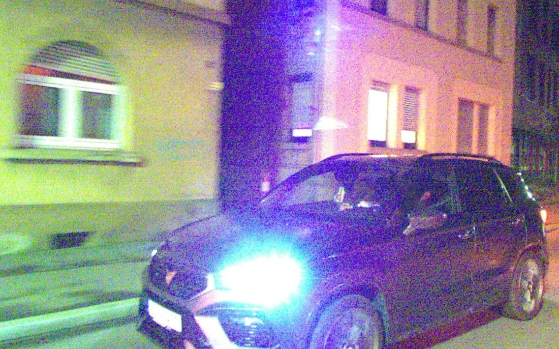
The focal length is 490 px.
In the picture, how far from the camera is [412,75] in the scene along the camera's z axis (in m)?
12.5

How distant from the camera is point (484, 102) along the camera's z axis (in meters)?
15.6

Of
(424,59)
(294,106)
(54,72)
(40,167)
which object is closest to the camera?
(40,167)

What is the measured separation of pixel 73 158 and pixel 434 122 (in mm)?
9633

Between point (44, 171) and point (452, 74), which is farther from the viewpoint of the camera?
point (452, 74)

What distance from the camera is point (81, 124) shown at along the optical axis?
25.6 feet

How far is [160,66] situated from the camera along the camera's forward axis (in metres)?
8.00

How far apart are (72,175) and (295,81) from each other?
6271 mm

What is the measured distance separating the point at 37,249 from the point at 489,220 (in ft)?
19.1

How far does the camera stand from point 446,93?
1364cm

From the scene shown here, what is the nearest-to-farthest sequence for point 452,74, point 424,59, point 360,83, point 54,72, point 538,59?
1. point 54,72
2. point 360,83
3. point 424,59
4. point 452,74
5. point 538,59

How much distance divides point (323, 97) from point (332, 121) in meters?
0.60

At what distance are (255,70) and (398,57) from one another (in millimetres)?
3733

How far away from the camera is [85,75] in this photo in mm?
7783

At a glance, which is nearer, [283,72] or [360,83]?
[360,83]

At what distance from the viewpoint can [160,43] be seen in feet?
26.1

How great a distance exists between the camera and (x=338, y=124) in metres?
10.8

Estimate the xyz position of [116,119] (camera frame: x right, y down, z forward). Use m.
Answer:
(-2.60, -0.86, 7.89)

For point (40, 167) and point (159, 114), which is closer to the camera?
point (40, 167)

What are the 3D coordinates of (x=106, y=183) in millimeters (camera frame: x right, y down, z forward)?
(-2643, 124, 7538)

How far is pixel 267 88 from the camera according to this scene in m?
12.5

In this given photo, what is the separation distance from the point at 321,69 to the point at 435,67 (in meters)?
4.13

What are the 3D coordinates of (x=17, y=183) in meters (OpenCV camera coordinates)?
(-3.56, 0.12, 6.76)
